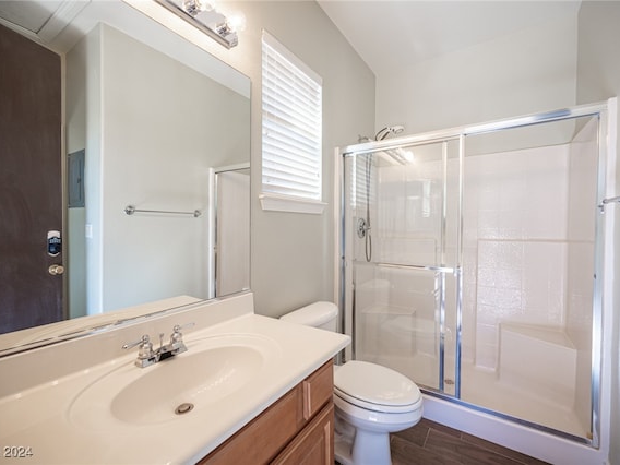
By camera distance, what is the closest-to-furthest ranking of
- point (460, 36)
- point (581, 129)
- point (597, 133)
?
point (597, 133), point (581, 129), point (460, 36)

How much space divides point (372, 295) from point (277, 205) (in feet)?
4.15

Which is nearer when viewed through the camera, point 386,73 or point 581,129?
point 581,129

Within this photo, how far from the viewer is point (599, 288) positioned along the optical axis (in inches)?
51.0

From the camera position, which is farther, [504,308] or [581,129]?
[504,308]

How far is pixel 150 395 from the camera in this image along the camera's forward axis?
31.0 inches

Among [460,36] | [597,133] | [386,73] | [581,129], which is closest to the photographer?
[597,133]

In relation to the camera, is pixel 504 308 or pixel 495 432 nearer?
pixel 495 432

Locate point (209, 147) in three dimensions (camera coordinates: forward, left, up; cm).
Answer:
(117, 44, 37)

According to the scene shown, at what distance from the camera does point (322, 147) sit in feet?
6.26

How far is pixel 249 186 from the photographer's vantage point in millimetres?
1361

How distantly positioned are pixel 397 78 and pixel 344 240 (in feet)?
5.91

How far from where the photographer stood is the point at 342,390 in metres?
1.28

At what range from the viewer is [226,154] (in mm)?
1232

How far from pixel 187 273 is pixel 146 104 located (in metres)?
0.65

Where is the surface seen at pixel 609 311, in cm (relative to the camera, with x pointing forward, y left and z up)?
(126, -152, -40)

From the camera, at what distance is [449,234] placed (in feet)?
6.58

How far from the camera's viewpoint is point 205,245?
1.18m

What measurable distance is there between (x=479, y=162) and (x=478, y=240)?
707mm

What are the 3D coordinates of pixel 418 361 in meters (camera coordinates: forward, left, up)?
(2.05, -0.87, -1.03)

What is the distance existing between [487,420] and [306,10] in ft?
9.36

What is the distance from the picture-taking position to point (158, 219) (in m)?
1.00

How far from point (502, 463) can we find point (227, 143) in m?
2.23
